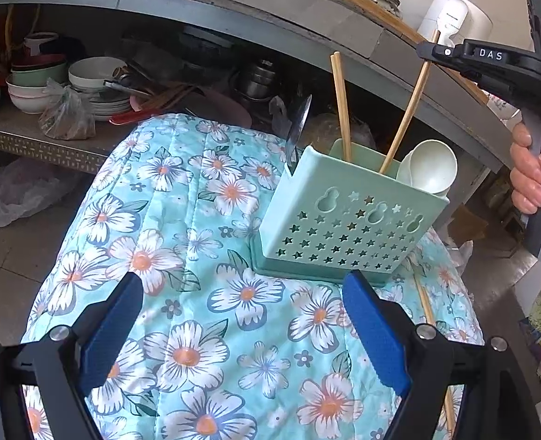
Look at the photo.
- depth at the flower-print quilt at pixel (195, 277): 24.8 centimetres
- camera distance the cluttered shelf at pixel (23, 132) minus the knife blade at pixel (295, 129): 17.9 centimetres
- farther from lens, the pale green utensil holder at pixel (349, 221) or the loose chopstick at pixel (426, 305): the loose chopstick
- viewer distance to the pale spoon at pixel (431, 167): 28.3 centimetres
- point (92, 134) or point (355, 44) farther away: point (92, 134)
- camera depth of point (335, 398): 22.0 centimetres
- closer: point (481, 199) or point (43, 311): point (43, 311)
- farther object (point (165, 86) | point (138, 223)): point (165, 86)
